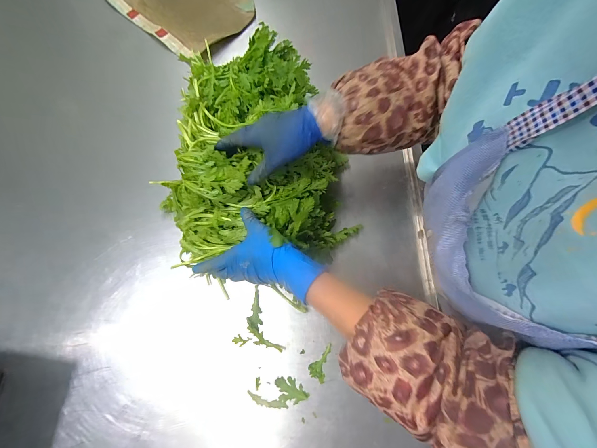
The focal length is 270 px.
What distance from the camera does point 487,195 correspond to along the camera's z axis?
237 mm

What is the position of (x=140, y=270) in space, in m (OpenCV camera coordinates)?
(-0.290, 0.085, 0.488)

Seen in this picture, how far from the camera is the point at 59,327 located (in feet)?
1.508

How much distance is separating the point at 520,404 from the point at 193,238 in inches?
16.17

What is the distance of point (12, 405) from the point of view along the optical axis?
0.429 meters

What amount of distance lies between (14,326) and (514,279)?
0.715 metres

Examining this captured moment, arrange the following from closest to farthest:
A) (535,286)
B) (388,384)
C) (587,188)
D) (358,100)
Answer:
(587,188) → (535,286) → (388,384) → (358,100)

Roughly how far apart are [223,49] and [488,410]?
2.486 ft

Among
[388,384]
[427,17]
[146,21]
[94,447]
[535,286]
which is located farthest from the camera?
[427,17]

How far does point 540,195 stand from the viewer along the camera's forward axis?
19.8 cm

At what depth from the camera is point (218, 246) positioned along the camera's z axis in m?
0.402

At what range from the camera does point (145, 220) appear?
51.0 cm

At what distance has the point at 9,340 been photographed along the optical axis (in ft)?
1.484

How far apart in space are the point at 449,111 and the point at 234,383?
0.491m

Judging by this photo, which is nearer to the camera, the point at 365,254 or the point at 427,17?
the point at 365,254

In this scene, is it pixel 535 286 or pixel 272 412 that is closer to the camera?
pixel 535 286

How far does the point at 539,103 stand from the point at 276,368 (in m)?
0.455

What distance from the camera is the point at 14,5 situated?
76.5 centimetres

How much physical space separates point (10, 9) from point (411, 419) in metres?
1.325

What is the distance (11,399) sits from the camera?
0.432 meters

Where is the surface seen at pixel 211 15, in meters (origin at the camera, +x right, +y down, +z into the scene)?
(-0.206, -0.492, 0.630)

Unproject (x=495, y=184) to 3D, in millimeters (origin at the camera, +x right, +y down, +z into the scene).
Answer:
(168, -34, 227)
